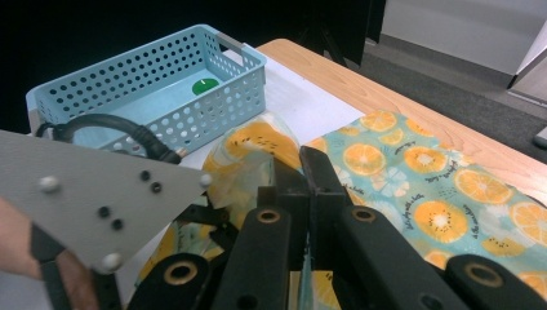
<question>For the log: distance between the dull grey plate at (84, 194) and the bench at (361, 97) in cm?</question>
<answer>43.8</answer>
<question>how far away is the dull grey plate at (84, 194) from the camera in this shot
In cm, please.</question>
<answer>10.9</answer>
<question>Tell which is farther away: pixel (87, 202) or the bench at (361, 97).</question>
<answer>bench at (361, 97)</answer>
